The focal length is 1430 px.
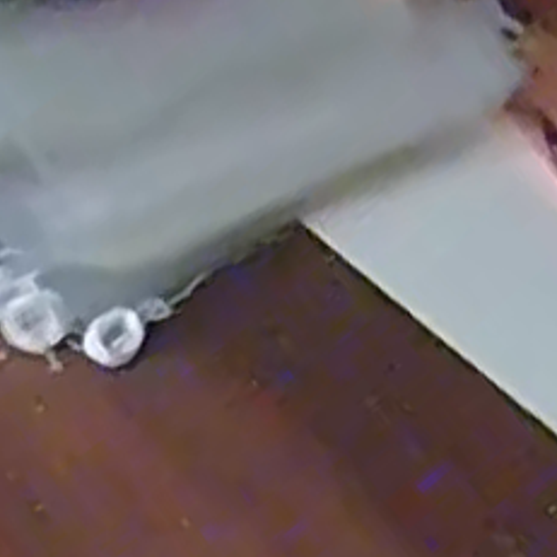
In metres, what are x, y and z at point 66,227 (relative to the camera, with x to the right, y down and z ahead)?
(-0.077, -0.018, 0.518)

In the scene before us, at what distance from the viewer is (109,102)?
0.565m

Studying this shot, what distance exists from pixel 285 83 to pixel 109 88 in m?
0.070

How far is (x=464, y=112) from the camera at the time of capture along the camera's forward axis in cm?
57.8

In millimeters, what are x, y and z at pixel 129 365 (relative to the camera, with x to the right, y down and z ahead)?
(-51, 29, 484)

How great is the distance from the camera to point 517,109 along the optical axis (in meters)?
0.588

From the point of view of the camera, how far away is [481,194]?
560mm

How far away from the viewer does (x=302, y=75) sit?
23.01 inches

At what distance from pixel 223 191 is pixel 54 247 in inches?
2.78

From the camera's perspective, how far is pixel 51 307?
49.6 cm

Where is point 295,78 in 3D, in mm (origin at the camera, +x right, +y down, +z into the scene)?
(6, -80, 584)

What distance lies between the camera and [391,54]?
593mm

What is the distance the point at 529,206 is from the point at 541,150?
0.031 metres

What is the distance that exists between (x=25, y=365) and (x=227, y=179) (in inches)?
4.43

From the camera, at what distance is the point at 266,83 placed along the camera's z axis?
0.580 meters

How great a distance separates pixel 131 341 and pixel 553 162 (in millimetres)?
189

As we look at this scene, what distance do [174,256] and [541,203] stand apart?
142 millimetres

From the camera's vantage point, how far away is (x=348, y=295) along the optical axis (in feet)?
1.714
